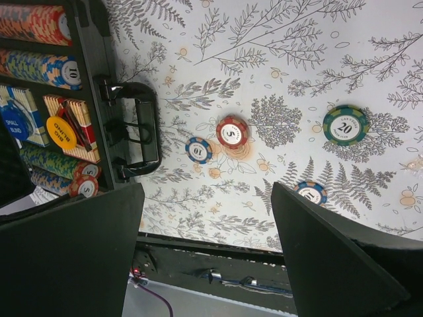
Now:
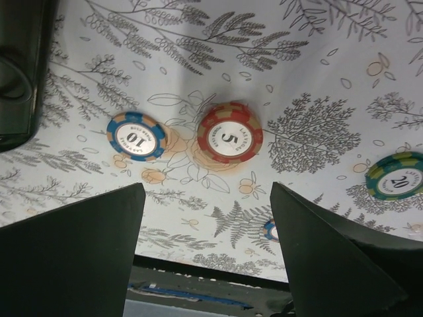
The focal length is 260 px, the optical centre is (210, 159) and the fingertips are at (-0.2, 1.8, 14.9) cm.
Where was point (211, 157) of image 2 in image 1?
[229, 147]
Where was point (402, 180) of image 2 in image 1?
[345, 126]
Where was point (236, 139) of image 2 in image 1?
[233, 133]
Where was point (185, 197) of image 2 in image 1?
[235, 183]
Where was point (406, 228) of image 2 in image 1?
[403, 169]
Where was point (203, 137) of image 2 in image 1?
[220, 137]
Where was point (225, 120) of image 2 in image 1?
[224, 125]
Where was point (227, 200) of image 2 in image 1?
[258, 179]
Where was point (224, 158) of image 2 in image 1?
[234, 145]
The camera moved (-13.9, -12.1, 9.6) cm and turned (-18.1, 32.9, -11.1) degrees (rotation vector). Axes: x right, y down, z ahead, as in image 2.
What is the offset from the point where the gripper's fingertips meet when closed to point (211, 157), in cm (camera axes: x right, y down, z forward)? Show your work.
Same point in image 1: (229, 147)
Lens distortion: small
Without the rotation = (229, 147) rotated by (18.1, -32.9, 11.1) degrees = (75, 38)
Shift in x = 75 - 211 = -136 px
Pixels from centre = 75 - 210 = -135 px
Depth = (focal length * move right - pixels from centre * move ahead) / shift = (260 * (-13.9) - (-135) * 9.6) / (-136) = (-3614 - (-1296)) / (-136) = -2318 / (-136) = 17.0 cm
Right of the camera = (x - centre x) * depth / focal length = (211 - 210) * 17.0 / 260 = 0.1 cm
Down from the camera = (y - centre y) * depth / focal length = (157 - 159) * 17.0 / 260 = -0.1 cm
Offset = (right, down, depth) - fingertips = (0.1, -0.1, 17.0) - (-0.2, 1.8, 14.9) = (0.3, -1.9, 2.1) cm
Would closing now pinch that exact spot? no
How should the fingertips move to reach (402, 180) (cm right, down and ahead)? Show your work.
Same point in image 1: (345, 126)
Lens distortion: small
Without the rotation = (345, 126) rotated by (18.1, -32.9, 11.1) degrees = (200, 56)
Shift in x = 200 - 402 = -202 px
Pixels from centre = 200 - 210 = -10 px
Depth = (focal length * move right - pixels from centre * move ahead) / shift = (260 * (-13.9) - (-10) * 9.6) / (-202) = (-3614 - (-96)) / (-202) = -3518 / (-202) = 17.4 cm
Right of the camera: about 13.0 cm
Down from the camera: about 1.4 cm
Offset = (right, down, depth) - fingertips = (13.0, 1.4, 17.4) - (-0.2, 1.8, 14.9) = (13.2, -0.4, 2.5) cm
Would closing now pinch that exact spot? no
